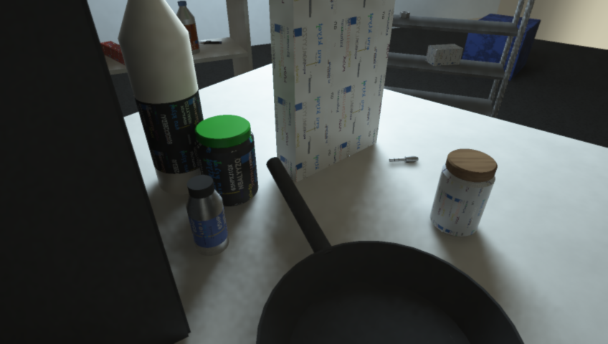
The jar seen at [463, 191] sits 0.446 m from the camera.
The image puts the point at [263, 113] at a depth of 0.814 m.
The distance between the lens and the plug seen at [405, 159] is 0.641 m.
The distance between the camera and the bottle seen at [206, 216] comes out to 0.428 m.
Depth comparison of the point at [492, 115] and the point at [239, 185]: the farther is the point at [492, 115].
